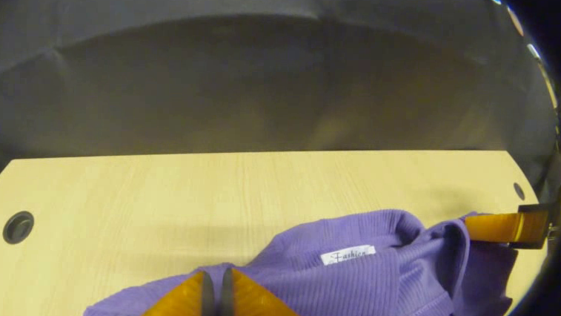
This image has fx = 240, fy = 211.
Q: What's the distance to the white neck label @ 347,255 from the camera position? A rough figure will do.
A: The estimated depth of the white neck label @ 347,255 from the camera is 18 cm.
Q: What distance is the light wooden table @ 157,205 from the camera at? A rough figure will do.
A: The camera's distance to the light wooden table @ 157,205 comes out to 21 cm.
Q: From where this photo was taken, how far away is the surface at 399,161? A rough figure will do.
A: Judging by eye, the surface at 399,161 is 33 cm from the camera.
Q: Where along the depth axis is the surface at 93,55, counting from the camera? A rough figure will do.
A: The camera sees the surface at 93,55 at a depth of 19 cm.
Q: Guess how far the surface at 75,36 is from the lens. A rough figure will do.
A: The camera is separated from the surface at 75,36 by 17 cm.
